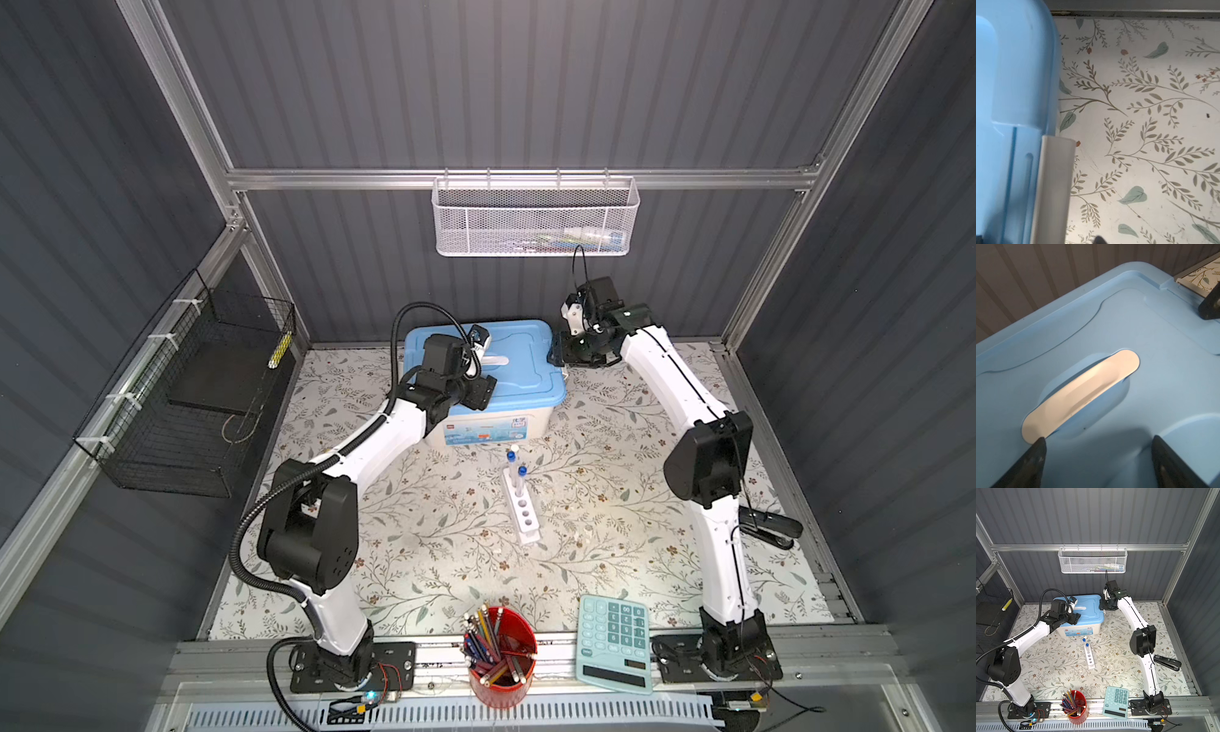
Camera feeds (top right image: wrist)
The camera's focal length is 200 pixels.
Which one is deeper in the image, the spot at (1029, 131) or the spot at (1215, 70)?
the spot at (1215, 70)
I'd like the distance from the camera to the white side latch near (1052, 207). Use meters. Roughly is fine.
0.09 m
Given the spot at (1015, 240) and the spot at (1109, 232), return the one farther from the camera.
the spot at (1109, 232)
How far into the scene is the spot at (1177, 228), counting from the camera? Use meters. Roughly is fine.
0.25 m
distance camera the spot at (1202, 22)
Use meters. Roughly is fine.
0.28 m
